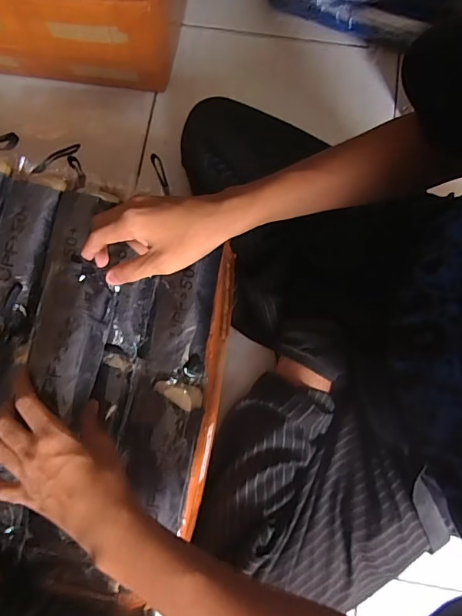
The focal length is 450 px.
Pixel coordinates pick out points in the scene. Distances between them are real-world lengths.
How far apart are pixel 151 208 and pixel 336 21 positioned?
569 millimetres

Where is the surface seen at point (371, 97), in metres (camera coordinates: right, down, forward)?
(0.234, -0.357, 0.720)

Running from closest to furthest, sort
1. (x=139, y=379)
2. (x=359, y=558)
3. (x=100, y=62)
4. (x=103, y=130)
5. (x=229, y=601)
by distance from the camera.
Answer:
1. (x=229, y=601)
2. (x=139, y=379)
3. (x=359, y=558)
4. (x=100, y=62)
5. (x=103, y=130)

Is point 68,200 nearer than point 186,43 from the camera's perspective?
Yes

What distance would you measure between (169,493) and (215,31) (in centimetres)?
69.9

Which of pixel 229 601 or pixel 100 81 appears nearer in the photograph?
pixel 229 601

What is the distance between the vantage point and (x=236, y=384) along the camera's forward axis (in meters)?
0.668

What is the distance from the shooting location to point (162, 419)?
44.8 centimetres

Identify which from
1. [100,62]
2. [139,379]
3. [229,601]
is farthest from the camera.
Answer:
[100,62]

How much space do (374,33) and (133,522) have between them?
2.524ft

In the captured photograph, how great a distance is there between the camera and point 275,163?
22.51 inches

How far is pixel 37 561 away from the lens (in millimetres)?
454

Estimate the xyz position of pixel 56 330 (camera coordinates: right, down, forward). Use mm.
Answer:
(-163, 18, 417)

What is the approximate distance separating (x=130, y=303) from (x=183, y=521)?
8.54 inches

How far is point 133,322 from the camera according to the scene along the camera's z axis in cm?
45.6

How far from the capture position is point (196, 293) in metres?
0.452

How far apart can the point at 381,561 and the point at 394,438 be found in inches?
5.17

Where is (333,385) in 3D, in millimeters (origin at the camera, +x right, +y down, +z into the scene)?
(124, 90, 564)

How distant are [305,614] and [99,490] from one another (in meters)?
0.166

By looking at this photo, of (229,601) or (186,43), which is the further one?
(186,43)

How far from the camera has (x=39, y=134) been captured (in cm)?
68.9

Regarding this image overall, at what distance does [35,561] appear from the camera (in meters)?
0.455

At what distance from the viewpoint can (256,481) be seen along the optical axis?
531 mm
